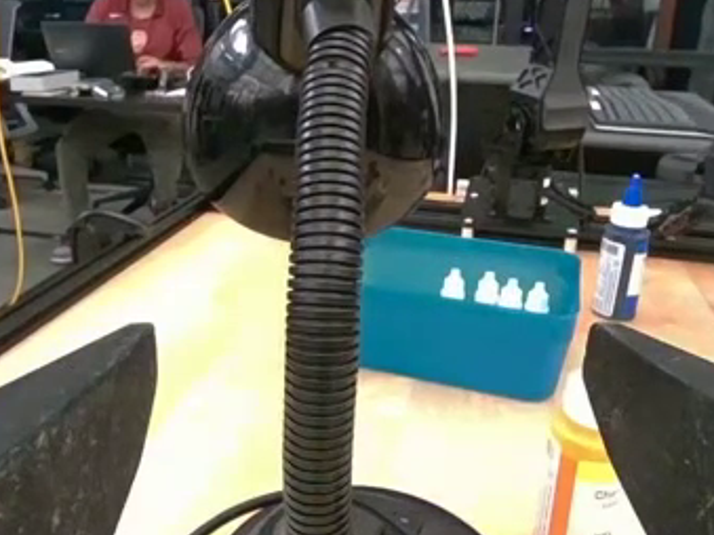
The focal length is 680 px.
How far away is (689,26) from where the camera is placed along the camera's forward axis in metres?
3.15

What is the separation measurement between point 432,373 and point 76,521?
1.321ft

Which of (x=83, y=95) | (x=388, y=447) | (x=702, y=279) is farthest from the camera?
(x=83, y=95)

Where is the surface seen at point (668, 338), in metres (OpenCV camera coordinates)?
(0.243, 0.055, 0.552)

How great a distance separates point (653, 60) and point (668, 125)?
2.35 m

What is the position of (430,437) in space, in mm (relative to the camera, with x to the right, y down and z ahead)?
(43, 101, 416)

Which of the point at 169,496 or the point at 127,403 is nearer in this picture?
the point at 127,403

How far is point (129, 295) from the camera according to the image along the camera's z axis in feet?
1.89

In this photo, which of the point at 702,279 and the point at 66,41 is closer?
the point at 702,279

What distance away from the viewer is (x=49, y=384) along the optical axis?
0.256 feet

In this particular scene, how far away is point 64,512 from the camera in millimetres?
75

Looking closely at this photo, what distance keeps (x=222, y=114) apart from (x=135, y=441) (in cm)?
20.0

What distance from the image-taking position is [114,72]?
2151 mm

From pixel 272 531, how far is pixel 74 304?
13.29 inches

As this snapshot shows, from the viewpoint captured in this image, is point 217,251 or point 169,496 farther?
point 217,251

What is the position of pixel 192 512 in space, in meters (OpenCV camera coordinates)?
(-0.083, 0.123, 0.343)

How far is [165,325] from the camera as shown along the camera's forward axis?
530 mm

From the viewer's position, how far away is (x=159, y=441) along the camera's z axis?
39.4 cm

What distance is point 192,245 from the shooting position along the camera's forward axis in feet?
2.27

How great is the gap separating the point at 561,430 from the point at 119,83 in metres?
2.12

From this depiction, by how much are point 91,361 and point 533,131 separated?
0.67 metres

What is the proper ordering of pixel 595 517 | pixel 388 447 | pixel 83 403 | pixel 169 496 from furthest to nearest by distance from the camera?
1. pixel 388 447
2. pixel 169 496
3. pixel 595 517
4. pixel 83 403

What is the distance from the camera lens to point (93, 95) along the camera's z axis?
202.1 cm
